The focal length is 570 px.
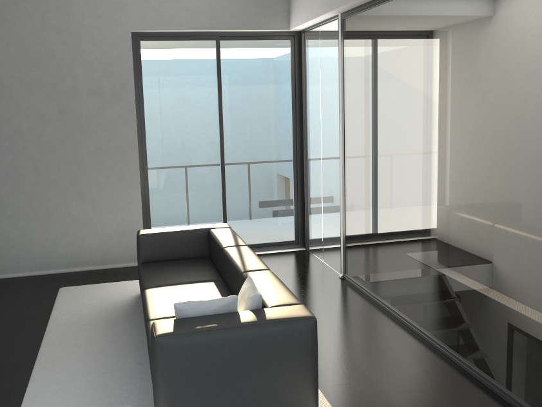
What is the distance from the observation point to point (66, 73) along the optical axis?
6203mm

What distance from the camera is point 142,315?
16.8 feet

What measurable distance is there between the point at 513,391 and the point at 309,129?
3996 mm

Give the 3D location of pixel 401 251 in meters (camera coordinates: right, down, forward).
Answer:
(1.08, 0.40, 4.77)

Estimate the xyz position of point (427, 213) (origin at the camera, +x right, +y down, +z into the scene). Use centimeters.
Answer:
(117, 7, 432)

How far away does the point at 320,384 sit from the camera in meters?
3.83

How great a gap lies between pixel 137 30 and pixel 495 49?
165 inches

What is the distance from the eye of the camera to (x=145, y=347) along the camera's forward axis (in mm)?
4427

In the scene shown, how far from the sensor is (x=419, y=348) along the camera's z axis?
171 inches

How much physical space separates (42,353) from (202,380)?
1892mm

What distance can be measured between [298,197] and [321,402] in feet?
12.8

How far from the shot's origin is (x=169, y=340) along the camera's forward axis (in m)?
3.03

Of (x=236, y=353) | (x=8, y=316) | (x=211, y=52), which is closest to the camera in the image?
(x=236, y=353)

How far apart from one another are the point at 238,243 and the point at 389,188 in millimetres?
1375

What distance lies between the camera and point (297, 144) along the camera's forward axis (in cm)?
713

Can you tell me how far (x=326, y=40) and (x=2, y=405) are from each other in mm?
4520

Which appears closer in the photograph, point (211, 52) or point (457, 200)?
point (457, 200)

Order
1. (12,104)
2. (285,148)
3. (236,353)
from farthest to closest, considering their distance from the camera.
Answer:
(285,148), (12,104), (236,353)

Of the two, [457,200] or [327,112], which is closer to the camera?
[457,200]

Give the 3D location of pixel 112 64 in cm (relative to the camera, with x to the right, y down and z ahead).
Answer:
(-178, -155, 631)

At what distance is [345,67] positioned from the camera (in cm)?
562

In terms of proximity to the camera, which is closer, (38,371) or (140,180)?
(38,371)

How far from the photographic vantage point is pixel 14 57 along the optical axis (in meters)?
6.04
